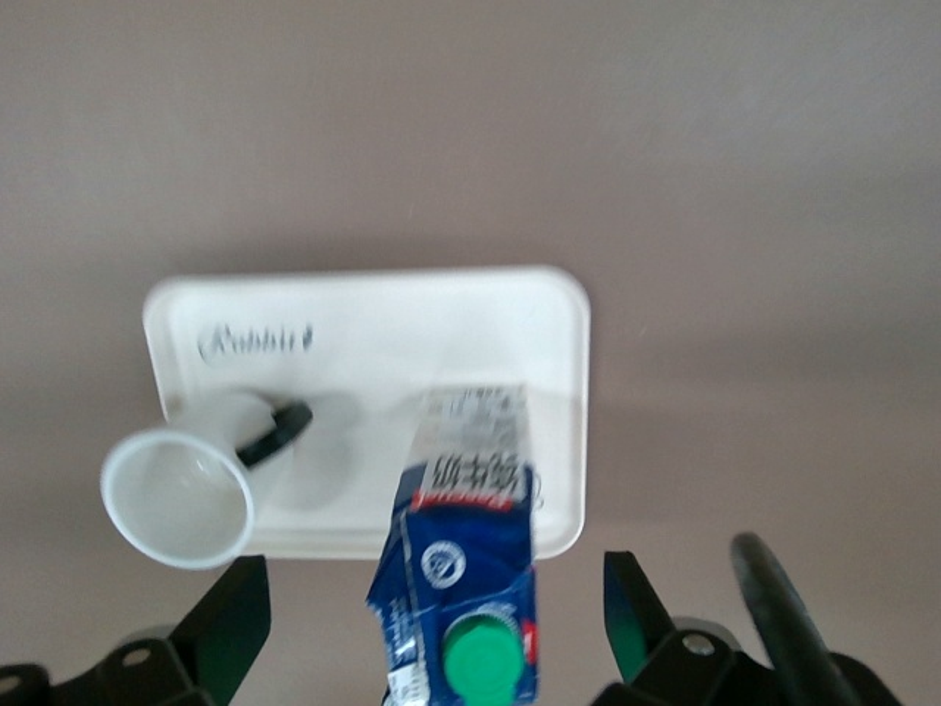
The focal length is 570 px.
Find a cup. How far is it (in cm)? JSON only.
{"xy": [187, 481], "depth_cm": 40.3}
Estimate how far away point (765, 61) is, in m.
0.332
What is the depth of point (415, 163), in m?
0.362
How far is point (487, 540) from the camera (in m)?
0.238
